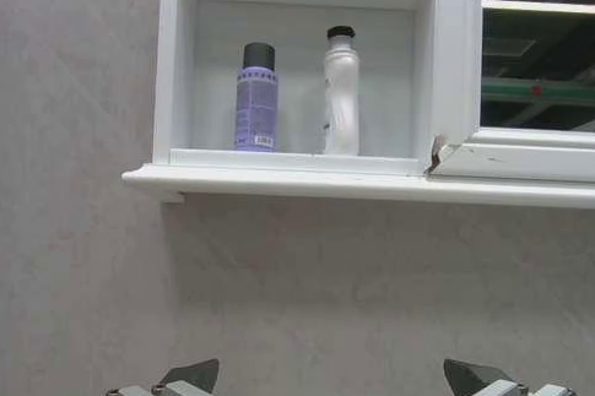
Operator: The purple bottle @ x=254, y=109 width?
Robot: Maybe 4.1 cm.
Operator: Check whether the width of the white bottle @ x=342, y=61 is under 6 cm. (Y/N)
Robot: Y.
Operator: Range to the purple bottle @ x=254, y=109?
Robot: Roughly 49.9 cm from the viewpoint.
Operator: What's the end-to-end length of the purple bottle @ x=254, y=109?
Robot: around 11.6 cm
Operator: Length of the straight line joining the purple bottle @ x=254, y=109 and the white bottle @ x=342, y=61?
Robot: I get 10.9 cm.
